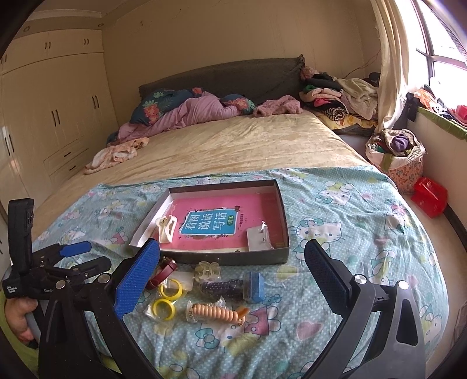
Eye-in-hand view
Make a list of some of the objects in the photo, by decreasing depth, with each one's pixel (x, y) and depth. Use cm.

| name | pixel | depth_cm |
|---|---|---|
| floral pillow | [246, 107] | 147.2 |
| floral pillow | [160, 102] | 135.7 |
| floral pillow | [349, 120] | 126.5 |
| pink book | [221, 223] | 37.8 |
| white hair claw clip | [166, 225] | 34.8 |
| clear plastic packet | [258, 237] | 31.9 |
| clear plastic packet | [186, 278] | 27.2 |
| dark red bracelet | [167, 266] | 26.5 |
| clear plastic packet | [163, 308] | 22.0 |
| clear plastic packet | [196, 312] | 19.9 |

